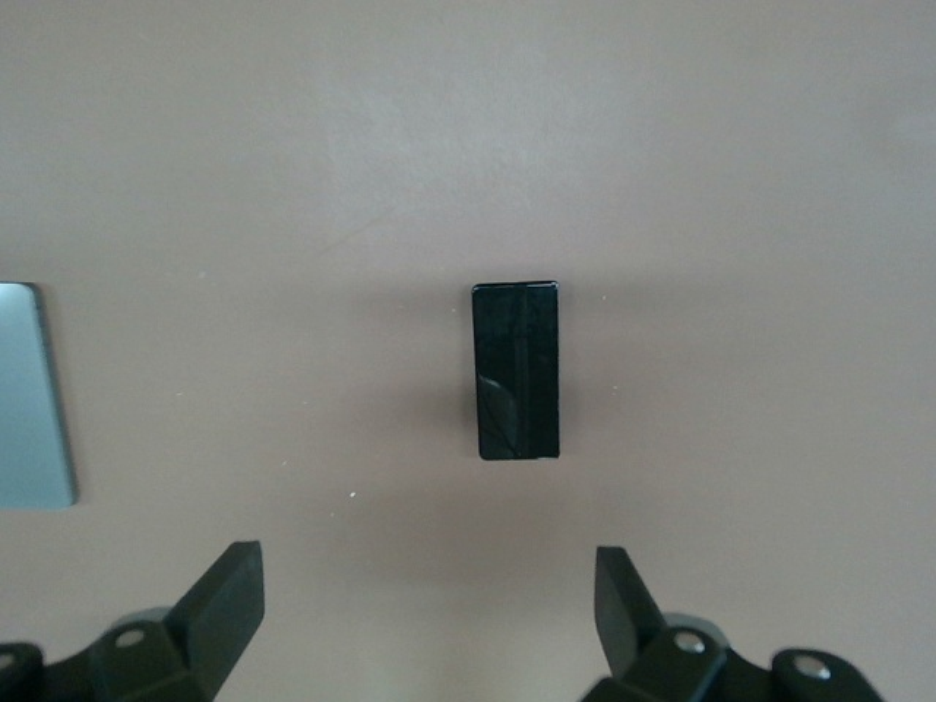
**Is the phone further left than the gripper is?**
no

**What's the end-effector-frame vertical offset between the gripper's line and the phone? Give it in cm.**
0.6 centimetres up

**Tell me the along-axis distance from the gripper's tips to the phone. Give it in cm.**
32.2 centimetres

